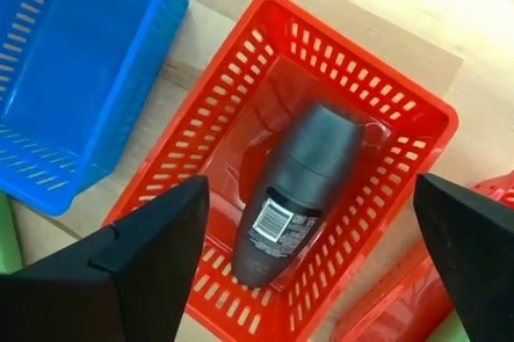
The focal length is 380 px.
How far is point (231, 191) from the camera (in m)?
0.24
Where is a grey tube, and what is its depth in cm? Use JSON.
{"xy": [298, 191], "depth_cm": 19.1}
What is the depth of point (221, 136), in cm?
23.7
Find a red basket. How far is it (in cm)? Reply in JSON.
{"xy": [408, 128], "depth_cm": 20.9}
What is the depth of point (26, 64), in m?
0.25
